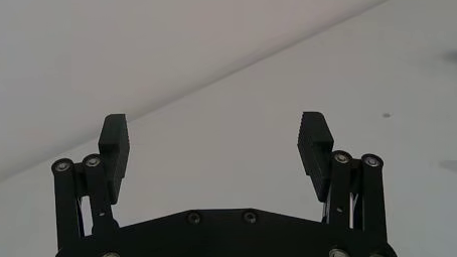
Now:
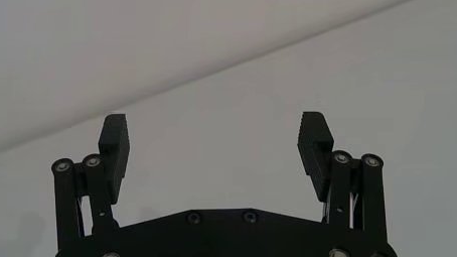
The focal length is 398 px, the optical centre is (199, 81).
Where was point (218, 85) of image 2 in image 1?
[156, 115]
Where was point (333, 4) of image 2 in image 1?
[255, 38]
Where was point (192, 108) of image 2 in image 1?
[131, 135]
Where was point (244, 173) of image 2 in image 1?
[170, 178]
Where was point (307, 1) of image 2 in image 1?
[230, 37]
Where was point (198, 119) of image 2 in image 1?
[136, 143]
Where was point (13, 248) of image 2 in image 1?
out of view
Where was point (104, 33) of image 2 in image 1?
[49, 78]
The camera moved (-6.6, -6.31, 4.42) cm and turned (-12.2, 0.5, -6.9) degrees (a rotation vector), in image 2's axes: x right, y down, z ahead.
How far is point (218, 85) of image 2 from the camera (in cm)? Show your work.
Same point in image 1: (156, 115)
Lens distortion: small
Without the rotation = (156, 115) rotated by (12.2, -0.5, 6.9) degrees = (154, 24)
Parallax in x = 154 − 218 = -64 px
Pixels from centre = 154 − 199 = -45 px
Depth = (focal length × move right − pixels from centre × move ahead) ÷ parallax = (398 × (-6.6) − (-45) × 4.42) ÷ (-64) = (-2626.8 − (-198.9)) ÷ (-64) = -2427.9 ÷ (-64) = 37.9 cm
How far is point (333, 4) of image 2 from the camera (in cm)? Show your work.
Same point in image 1: (255, 38)
Lens distortion: small
Without the rotation = (255, 38) rotated by (12.2, -0.5, 6.9) degrees = (264, -43)
Parallax in x = 264 − 333 = -69 px
Pixels from centre = 264 − 199 = 65 px
Depth = (focal length × move right − pixels from centre × move ahead) ÷ parallax = (398 × (-6.6) − 65 × 4.42) ÷ (-69) = (-2626.8 − 287.3) ÷ (-69) = -2914.1 ÷ (-69) = 42.2 cm
